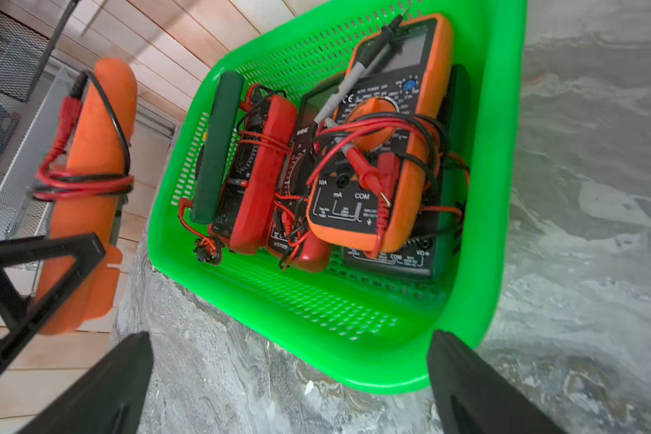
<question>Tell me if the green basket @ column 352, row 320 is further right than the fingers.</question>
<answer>Yes.</answer>
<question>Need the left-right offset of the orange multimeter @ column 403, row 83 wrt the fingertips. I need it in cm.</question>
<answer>Maybe 7.8 cm right.</answer>
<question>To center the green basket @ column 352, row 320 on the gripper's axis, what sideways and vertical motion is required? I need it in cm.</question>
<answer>The gripper should go 3.8 cm right and 7.7 cm down.</answer>
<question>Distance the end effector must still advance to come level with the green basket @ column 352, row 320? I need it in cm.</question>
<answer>7.6 cm forward.</answer>
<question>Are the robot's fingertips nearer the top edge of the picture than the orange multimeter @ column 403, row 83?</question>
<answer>No.</answer>
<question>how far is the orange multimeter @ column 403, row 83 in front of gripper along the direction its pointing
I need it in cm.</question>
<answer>Around 16.0 cm to go.</answer>
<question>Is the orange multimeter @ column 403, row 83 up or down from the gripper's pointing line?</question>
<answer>It's up.</answer>
